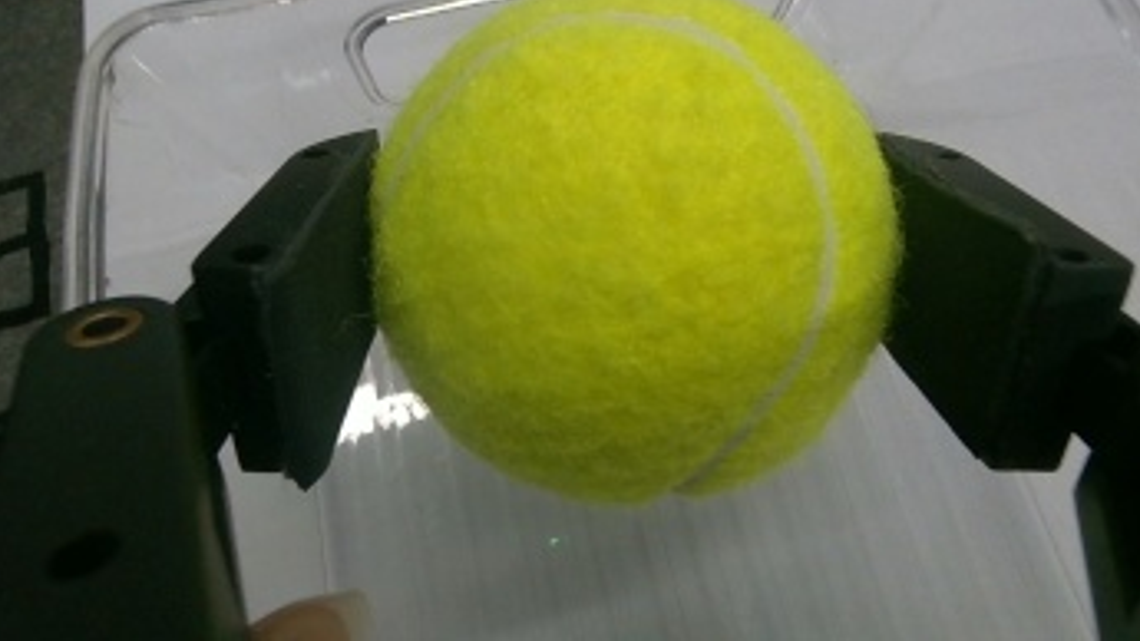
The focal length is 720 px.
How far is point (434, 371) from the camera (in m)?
0.091
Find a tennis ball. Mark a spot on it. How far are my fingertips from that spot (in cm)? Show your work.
Where the fingertips would meet: pixel (606, 213), depth ~ 10.8 cm
Tennis ball: pixel (636, 246), depth ~ 7.9 cm
Ahead = object depth - fingertip depth = 7.9 - 10.8 = -2.9 cm
Right of the fingertips ~ 0.2 cm
Down from the fingertips ~ 0.5 cm
Straight-line distance = sqrt(ahead**2 + right**2 + down**2) = sqrt((-2.9)**2 + 0.2**2 + 0.5**2) = 2.9 cm
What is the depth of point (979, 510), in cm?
15.3
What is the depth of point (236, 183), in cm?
18.1
